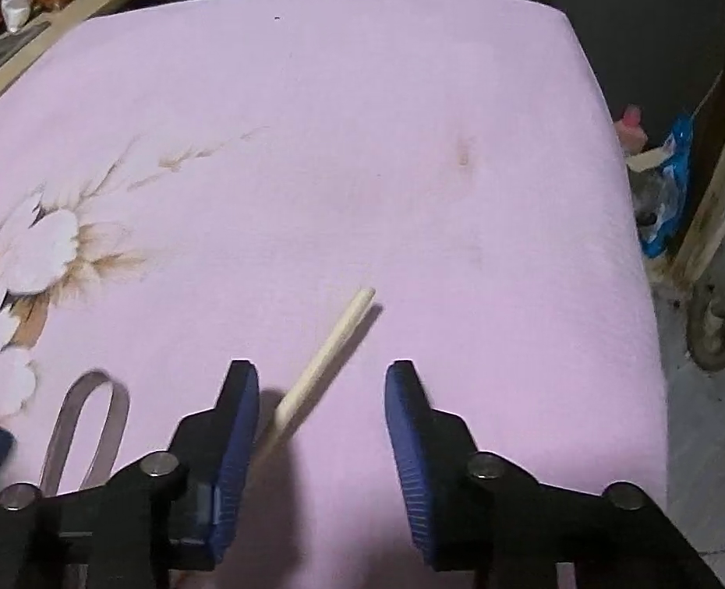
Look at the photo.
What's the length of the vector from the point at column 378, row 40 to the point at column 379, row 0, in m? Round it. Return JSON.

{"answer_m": 0.06}

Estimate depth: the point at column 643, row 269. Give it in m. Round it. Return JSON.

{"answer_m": 0.16}

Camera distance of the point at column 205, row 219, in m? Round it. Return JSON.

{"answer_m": 0.19}

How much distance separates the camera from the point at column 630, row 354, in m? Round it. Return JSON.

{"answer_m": 0.13}

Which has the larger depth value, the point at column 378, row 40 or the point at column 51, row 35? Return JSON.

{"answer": "point at column 51, row 35"}

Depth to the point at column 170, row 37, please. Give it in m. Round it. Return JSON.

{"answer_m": 0.30}

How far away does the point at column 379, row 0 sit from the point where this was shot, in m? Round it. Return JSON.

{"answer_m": 0.29}

